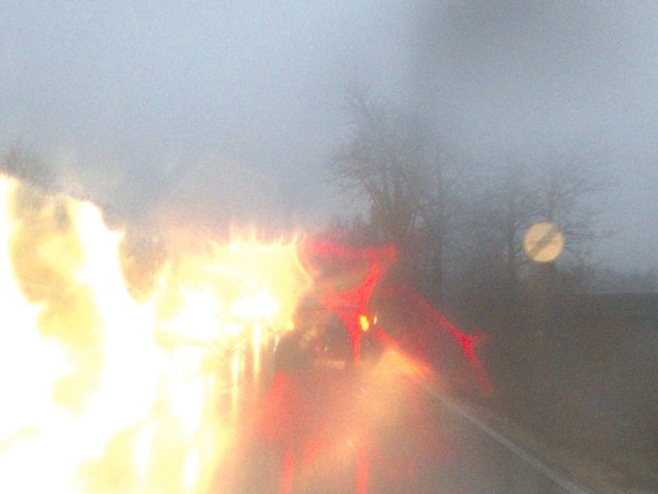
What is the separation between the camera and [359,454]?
62.7ft

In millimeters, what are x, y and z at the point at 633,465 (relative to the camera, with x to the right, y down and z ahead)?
(2858, 1954, 12115)

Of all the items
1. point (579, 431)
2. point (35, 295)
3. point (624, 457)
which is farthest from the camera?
point (35, 295)

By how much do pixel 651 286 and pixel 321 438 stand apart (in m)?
5.27

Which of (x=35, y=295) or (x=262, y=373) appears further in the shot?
(x=262, y=373)

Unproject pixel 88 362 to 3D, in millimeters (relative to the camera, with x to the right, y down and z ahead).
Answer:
(-3127, 1430, 16866)

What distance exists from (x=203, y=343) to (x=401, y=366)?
22.6 m

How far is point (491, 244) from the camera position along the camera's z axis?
19.2 m

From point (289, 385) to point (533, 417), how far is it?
13.2 feet

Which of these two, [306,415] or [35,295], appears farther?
[306,415]

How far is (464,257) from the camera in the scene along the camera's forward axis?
756 inches

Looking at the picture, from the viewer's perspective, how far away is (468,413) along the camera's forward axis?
56.9ft

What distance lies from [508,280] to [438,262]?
1069 mm

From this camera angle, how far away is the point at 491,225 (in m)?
19.2

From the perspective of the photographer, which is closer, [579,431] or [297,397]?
[579,431]

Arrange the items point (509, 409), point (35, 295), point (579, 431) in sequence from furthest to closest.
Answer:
1. point (509, 409)
2. point (35, 295)
3. point (579, 431)

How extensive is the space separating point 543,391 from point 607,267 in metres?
1.97

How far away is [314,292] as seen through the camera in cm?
1934

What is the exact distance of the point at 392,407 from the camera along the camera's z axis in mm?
19218

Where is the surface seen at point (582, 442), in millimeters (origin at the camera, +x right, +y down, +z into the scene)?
(2770, 2032, 14117)

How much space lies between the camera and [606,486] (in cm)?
1093

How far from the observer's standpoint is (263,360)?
19.3 metres

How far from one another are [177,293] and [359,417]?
22.8m
